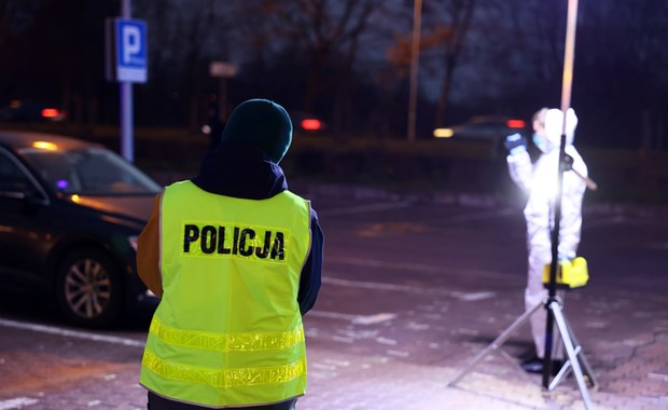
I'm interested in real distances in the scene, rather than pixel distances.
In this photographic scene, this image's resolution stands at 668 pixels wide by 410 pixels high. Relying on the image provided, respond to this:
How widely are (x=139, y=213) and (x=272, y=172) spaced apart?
5293 millimetres

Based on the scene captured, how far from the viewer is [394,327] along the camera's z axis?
852cm

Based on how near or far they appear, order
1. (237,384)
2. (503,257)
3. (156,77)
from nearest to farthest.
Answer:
(237,384)
(503,257)
(156,77)

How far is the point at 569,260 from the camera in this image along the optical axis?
6.74 metres

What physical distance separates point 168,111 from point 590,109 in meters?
19.1

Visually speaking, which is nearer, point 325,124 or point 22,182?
point 22,182

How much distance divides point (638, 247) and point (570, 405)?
28.3 feet

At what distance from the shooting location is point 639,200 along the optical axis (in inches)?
803

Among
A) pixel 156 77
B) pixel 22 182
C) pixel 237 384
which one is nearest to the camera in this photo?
pixel 237 384

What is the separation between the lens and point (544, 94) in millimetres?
41625

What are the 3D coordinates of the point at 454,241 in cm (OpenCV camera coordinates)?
(172, 52, 1450)

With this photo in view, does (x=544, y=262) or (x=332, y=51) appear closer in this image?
(x=544, y=262)

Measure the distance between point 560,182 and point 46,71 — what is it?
142 feet

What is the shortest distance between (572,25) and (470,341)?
9.23 ft

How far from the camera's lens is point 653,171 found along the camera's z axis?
2242 centimetres

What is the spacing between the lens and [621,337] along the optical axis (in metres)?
8.28

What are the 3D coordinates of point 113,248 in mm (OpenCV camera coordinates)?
(-1746, 346, 8008)

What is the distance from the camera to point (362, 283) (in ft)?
35.2

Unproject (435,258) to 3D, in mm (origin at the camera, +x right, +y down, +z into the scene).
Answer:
(1274, 667, 12641)

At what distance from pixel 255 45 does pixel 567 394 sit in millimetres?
36337

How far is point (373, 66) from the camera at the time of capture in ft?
146

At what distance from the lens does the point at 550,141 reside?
7.00 meters

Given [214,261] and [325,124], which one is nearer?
[214,261]
